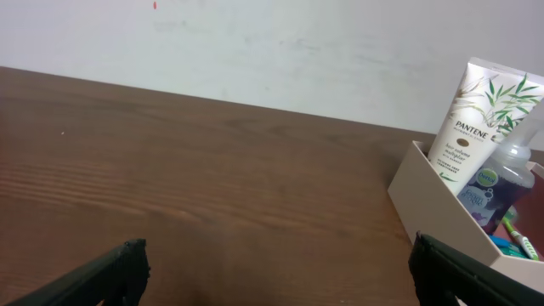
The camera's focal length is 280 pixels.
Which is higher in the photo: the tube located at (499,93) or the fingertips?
the tube located at (499,93)

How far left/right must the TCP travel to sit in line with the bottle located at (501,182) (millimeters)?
right: 277 mm

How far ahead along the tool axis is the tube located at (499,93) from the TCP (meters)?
0.210 m

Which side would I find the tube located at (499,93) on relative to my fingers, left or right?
right

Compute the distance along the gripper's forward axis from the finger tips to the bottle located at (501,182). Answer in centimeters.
21.3 cm

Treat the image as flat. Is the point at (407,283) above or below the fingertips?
below

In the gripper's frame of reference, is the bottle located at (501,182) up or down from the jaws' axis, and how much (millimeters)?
down: 105 mm

